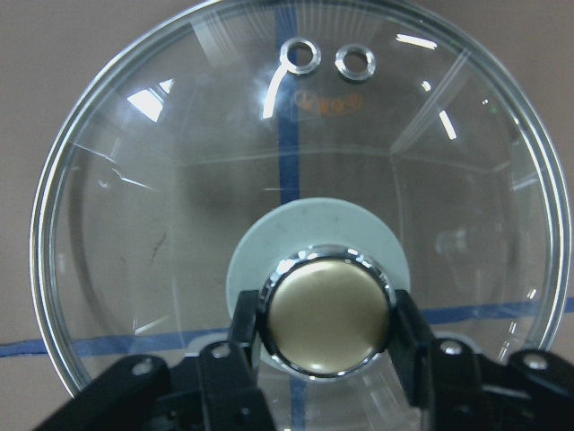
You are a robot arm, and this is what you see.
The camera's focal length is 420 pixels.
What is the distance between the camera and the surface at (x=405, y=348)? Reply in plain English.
Seen from the camera, the surface at (x=405, y=348) lies at a depth of 5.0 in.

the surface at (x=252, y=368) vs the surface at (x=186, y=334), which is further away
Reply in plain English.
From the camera's viewpoint, the farther of the surface at (x=252, y=368) and the surface at (x=186, y=334) is the surface at (x=186, y=334).

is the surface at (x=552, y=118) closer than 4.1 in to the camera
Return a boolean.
False

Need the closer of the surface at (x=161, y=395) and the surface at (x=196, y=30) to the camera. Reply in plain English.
In this photo, of the surface at (x=161, y=395) and the surface at (x=196, y=30), the one closer to the camera is the surface at (x=161, y=395).

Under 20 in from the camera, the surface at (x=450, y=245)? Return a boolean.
True

